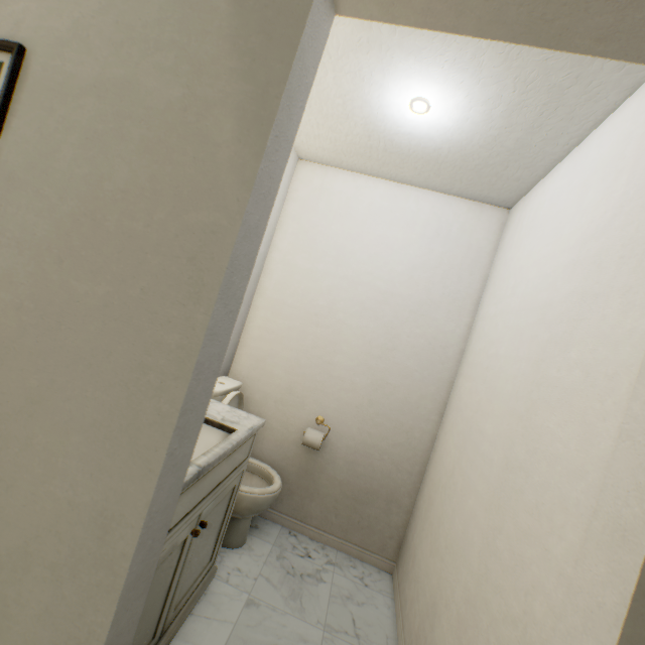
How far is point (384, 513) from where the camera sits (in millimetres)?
2135

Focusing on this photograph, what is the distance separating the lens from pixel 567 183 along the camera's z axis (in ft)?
4.56

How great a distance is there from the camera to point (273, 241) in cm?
235

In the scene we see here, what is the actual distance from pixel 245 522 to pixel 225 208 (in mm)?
1929

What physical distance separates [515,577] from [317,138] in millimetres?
2242

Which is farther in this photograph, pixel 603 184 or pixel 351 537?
pixel 351 537

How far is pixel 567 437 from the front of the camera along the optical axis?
2.91 ft

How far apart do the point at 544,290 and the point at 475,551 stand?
103 centimetres

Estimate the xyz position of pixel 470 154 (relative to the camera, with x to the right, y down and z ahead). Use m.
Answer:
(0.78, -0.88, 1.70)

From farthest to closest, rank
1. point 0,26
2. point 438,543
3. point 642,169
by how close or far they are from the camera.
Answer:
point 438,543 → point 642,169 → point 0,26

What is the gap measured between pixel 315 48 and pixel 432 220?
167 cm

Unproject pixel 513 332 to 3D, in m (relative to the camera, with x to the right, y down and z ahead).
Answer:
(0.86, 0.04, 1.46)

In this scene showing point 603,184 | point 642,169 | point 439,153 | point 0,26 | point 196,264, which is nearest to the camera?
point 196,264

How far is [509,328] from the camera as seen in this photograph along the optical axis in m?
1.51

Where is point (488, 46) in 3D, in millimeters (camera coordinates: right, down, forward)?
(573, -952, 1114)

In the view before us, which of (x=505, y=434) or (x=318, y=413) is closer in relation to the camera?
(x=505, y=434)

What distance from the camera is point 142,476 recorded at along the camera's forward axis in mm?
630

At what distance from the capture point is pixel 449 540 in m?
1.42

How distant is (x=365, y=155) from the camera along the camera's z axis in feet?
6.65

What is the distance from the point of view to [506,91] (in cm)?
126

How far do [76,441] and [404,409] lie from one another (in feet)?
6.09

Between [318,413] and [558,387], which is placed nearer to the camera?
[558,387]

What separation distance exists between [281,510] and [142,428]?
194 centimetres
